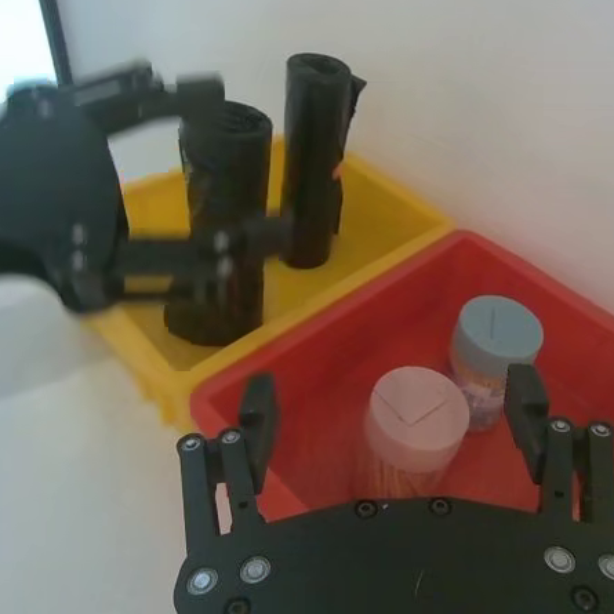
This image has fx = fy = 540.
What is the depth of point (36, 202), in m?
0.148
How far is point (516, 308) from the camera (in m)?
0.325
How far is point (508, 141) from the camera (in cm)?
38.5
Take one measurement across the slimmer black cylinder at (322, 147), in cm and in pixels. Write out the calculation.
True size ~ 16.0 cm
Opposite edges: (318, 265), (326, 55)
Size in pixels = sqrt((326 - 318)**2 + (265 - 55)**2) = 210 px
